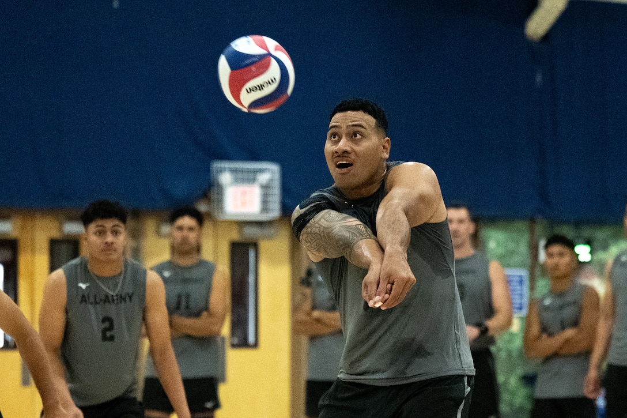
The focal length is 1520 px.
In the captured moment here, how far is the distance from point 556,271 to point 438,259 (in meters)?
6.89

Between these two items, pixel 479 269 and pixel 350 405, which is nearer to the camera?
pixel 350 405

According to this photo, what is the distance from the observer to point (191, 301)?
1135 centimetres

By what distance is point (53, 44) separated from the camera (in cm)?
1364

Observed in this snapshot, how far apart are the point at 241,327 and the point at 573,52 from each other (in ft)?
16.7

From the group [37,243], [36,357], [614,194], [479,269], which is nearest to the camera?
[36,357]

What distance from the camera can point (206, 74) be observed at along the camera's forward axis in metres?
14.4

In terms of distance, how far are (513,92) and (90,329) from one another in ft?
29.2

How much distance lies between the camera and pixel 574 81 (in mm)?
16703

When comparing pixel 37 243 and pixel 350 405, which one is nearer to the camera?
pixel 350 405

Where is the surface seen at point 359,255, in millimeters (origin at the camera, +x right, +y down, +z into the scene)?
(148, 151, 4910)

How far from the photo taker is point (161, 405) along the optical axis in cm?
1116

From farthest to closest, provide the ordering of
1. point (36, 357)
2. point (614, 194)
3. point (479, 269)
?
point (614, 194) → point (479, 269) → point (36, 357)

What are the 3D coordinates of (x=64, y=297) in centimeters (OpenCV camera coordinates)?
(-138, 49, 840)

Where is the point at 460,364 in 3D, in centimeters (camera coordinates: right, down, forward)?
(54, 57, 556)

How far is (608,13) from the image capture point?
17.3m

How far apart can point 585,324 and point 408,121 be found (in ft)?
13.5

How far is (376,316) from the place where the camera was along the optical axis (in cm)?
557

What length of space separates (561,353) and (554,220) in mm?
4264

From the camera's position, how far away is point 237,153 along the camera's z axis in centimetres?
1429

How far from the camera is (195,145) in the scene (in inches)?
555

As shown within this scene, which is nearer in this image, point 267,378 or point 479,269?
point 479,269

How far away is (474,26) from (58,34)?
4906mm
